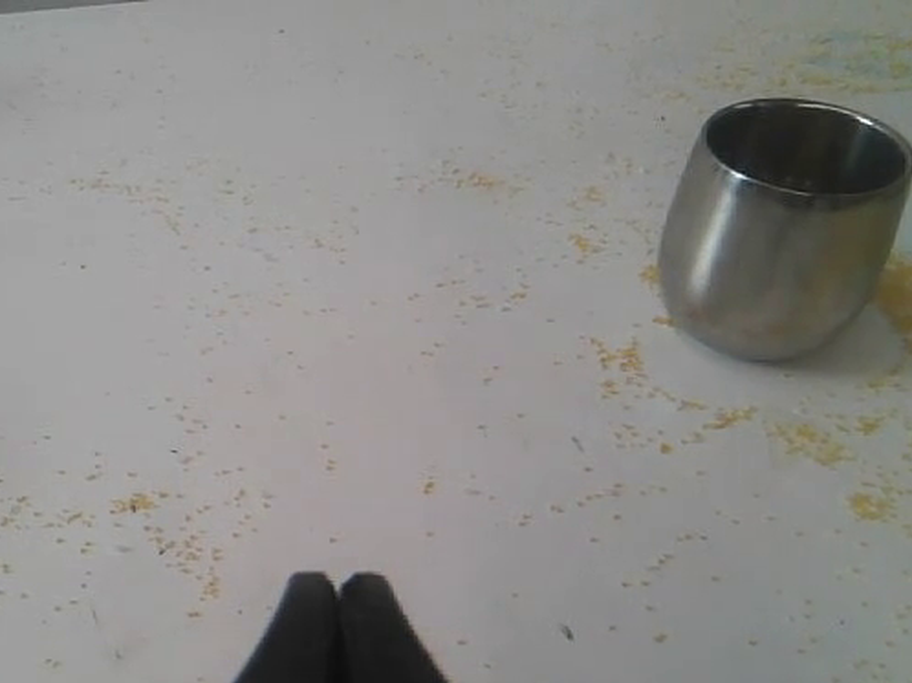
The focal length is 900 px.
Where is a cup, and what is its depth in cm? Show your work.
Pixel: (786, 224)
Endpoints: (734, 357), (825, 104)
Size in the image = sqrt((825 - 734)^2 + (357 - 104)^2) = 269 px
Real size: about 9.4 cm
Depth = focal length * real size / size in the image = 900 * 9.4 / 269 = 31.4 cm
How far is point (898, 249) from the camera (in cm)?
38.4
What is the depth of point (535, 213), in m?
0.425
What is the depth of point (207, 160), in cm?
48.1
